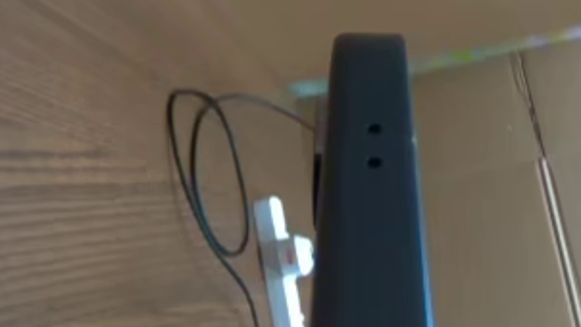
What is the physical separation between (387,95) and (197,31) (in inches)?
26.15

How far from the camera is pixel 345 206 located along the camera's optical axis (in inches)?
3.31

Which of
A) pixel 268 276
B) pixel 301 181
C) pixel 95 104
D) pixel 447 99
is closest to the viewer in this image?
pixel 95 104

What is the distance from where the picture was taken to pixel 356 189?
0.282ft

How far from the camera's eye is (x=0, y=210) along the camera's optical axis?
356mm

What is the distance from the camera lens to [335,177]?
0.287 feet

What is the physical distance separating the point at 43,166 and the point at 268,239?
427 millimetres

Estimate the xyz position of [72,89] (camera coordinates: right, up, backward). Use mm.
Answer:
(-150, 52, -454)

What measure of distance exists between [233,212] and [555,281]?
67.2 cm

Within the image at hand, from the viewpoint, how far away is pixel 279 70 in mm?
1075

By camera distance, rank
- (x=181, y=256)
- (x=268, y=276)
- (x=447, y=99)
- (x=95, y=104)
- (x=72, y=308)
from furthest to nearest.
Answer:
(x=447, y=99) > (x=268, y=276) > (x=181, y=256) > (x=95, y=104) > (x=72, y=308)

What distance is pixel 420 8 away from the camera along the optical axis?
0.94 metres

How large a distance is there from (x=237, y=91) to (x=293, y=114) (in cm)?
32.3

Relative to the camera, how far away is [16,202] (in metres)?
0.37

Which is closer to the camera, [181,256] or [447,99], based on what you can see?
[181,256]

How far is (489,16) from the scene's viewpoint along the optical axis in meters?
1.01

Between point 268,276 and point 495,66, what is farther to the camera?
point 495,66

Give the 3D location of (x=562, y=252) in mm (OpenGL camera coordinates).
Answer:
(499, -164, -1096)

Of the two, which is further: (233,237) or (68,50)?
(233,237)

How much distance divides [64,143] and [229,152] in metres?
0.34

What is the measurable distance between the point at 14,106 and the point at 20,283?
0.10 metres

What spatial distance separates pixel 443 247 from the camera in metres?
1.15

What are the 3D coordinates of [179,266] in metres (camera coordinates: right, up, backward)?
(-0.094, -0.090, -0.559)
